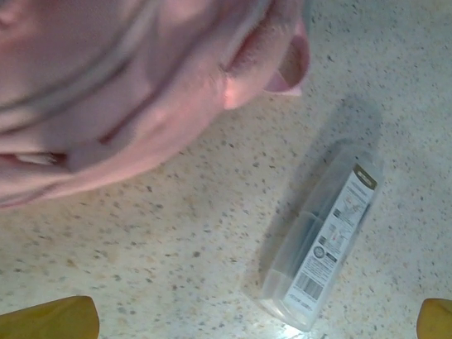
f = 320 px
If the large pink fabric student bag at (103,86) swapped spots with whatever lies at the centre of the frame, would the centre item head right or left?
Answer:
left
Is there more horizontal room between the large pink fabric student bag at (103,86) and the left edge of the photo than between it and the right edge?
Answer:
no
